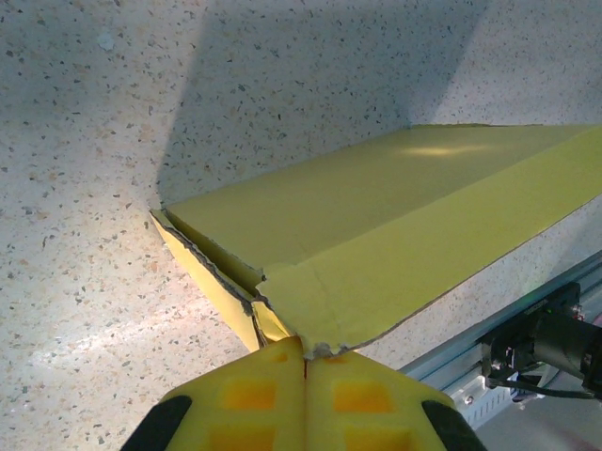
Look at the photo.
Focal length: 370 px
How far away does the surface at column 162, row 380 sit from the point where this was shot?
22.4 centimetres
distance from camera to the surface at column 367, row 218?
12.6 centimetres
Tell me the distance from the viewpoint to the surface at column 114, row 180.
19.2 centimetres
